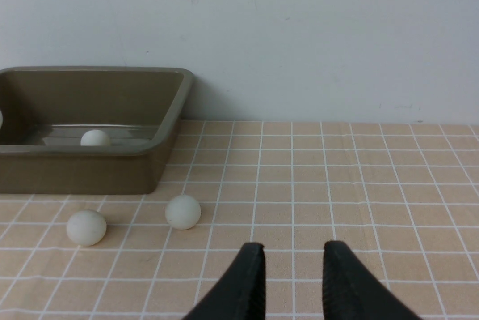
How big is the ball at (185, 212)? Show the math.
True size ≈ 3.9 cm
Edges: (165, 212), (200, 212)
Size in the image = 200 − 165 = 35 px
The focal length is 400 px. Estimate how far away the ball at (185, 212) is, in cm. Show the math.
Depth = focal length × true size ÷ size in the image = 400 × 3.9 ÷ 35 = 44.6 cm
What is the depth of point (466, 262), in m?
0.44
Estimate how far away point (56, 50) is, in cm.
63.2
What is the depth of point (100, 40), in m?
0.62
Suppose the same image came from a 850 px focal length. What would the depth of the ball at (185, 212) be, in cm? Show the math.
Depth = focal length × true size ÷ size in the image = 850 × 3.9 ÷ 35 = 94.7 cm
